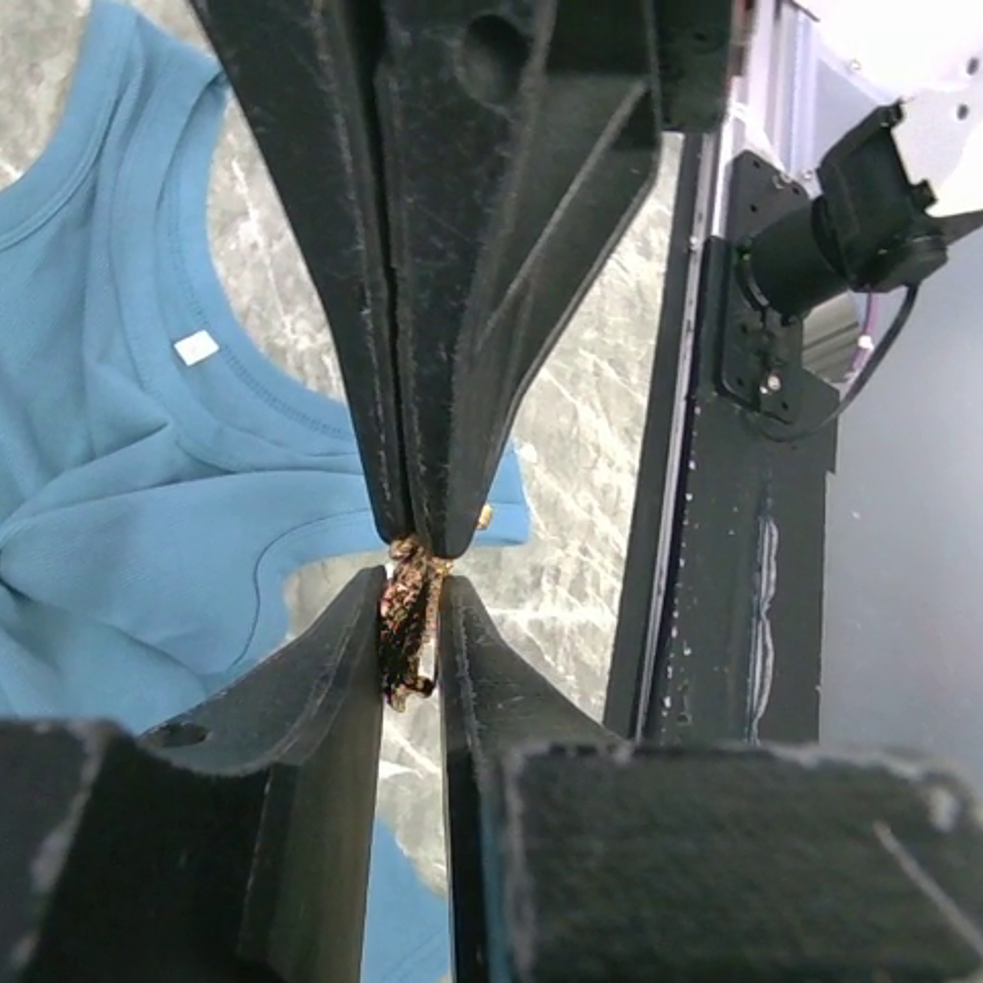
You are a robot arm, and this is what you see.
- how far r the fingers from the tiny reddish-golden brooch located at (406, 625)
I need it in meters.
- 0.018m.
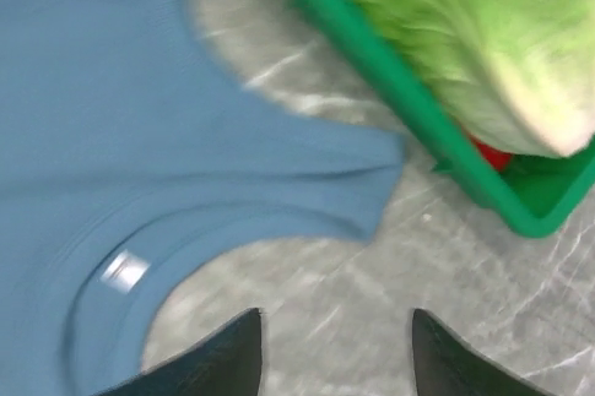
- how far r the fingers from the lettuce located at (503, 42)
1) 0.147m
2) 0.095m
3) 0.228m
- 1
